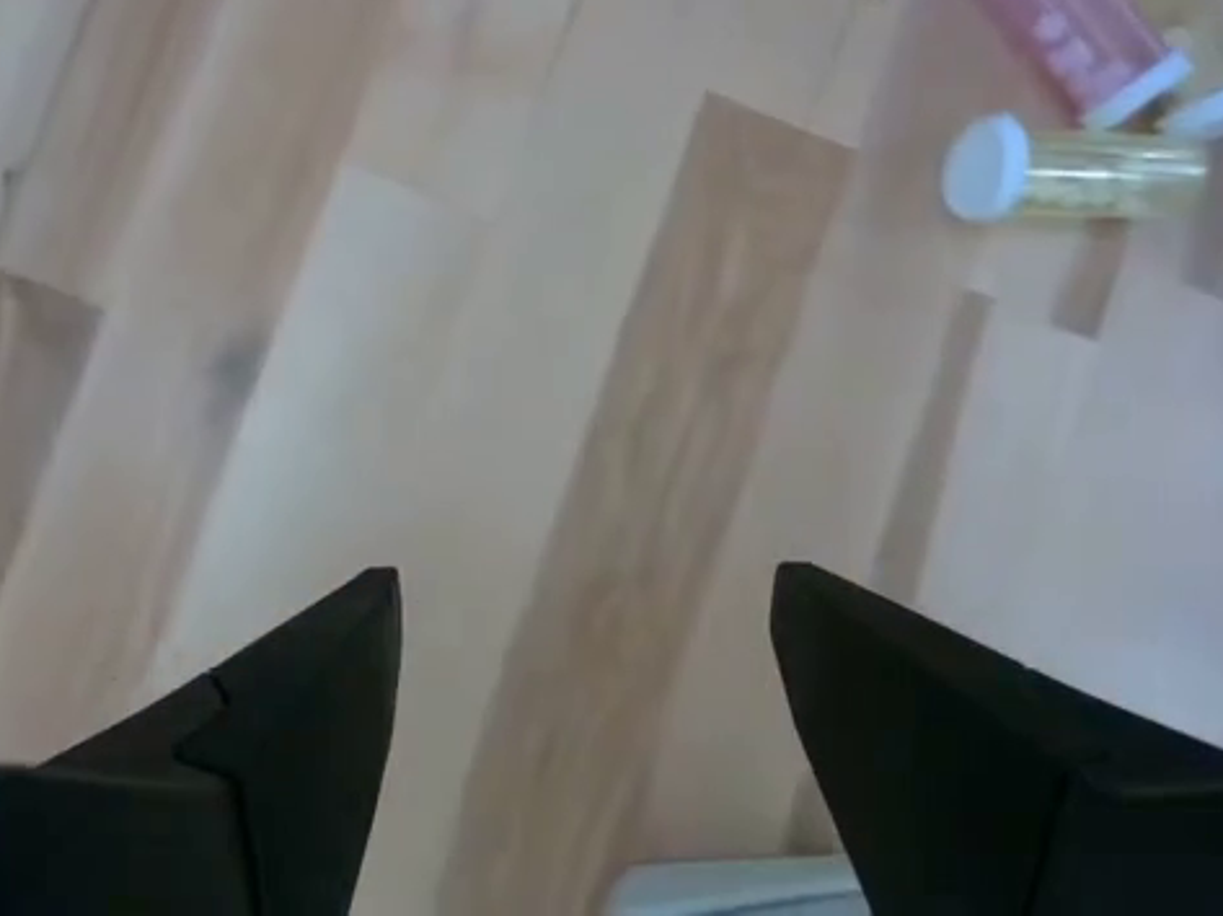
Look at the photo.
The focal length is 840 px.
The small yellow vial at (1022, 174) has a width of 2.4 centimetres.
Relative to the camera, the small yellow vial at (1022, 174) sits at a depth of 21.7 centimetres.
